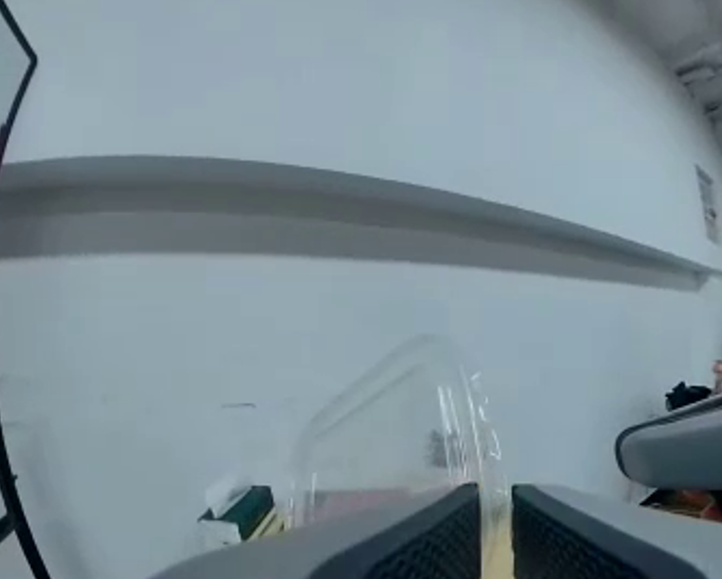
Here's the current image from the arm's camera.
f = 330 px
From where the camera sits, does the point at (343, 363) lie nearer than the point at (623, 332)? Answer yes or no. yes
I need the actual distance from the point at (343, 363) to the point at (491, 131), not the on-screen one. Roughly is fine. 74 cm
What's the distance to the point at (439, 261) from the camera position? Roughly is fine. 91 cm
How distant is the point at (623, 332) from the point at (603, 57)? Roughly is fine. 138 cm
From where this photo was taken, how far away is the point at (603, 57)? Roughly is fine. 113 cm
